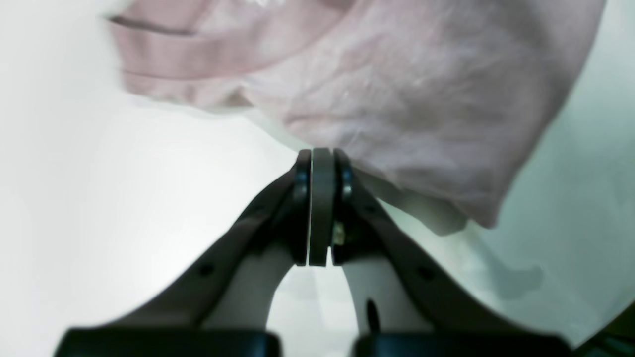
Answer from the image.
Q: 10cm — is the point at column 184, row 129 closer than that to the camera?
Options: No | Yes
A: No
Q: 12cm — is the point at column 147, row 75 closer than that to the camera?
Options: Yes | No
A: No
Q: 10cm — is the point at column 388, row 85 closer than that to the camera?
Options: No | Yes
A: No
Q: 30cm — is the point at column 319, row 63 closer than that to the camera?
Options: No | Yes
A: Yes
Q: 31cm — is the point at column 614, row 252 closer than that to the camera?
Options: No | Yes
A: Yes
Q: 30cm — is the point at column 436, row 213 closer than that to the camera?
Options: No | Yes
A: Yes
